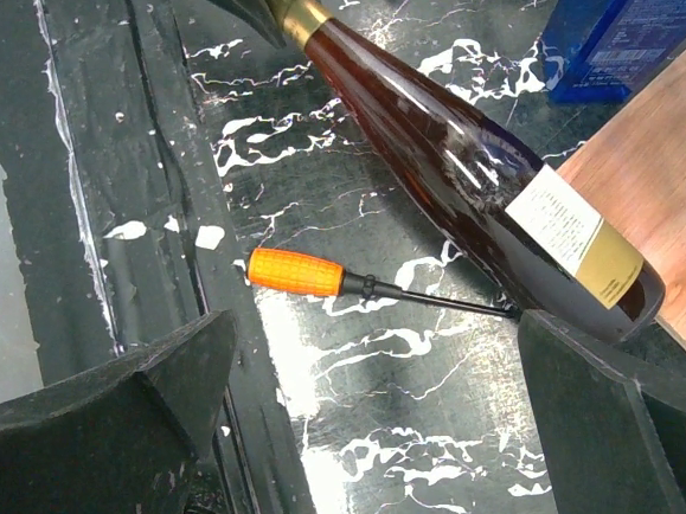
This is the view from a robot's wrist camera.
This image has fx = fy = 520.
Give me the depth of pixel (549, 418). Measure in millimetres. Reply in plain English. The camera sees pixel (549, 418) at a depth of 118 millimetres.
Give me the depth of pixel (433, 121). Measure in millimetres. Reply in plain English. The camera sees pixel (433, 121) at a depth of 289 millimetres.
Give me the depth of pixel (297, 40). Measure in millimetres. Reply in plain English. The camera sees pixel (297, 40) at a depth of 325 millimetres.
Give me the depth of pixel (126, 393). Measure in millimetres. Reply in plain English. The camera sees pixel (126, 393) at a depth of 91 millimetres.
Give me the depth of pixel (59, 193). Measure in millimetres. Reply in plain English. The camera sees pixel (59, 193) at a depth of 394 millimetres.
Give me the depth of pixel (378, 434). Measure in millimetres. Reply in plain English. The camera sees pixel (378, 434) at a depth of 348 millimetres.
